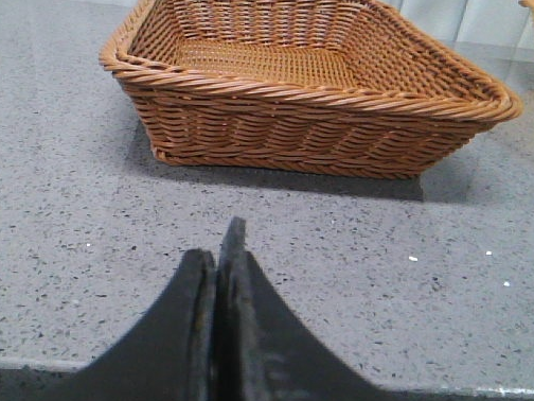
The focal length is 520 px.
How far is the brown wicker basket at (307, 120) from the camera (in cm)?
29.5
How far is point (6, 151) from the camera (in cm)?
31.6
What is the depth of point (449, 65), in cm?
36.7
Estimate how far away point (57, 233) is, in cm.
24.7
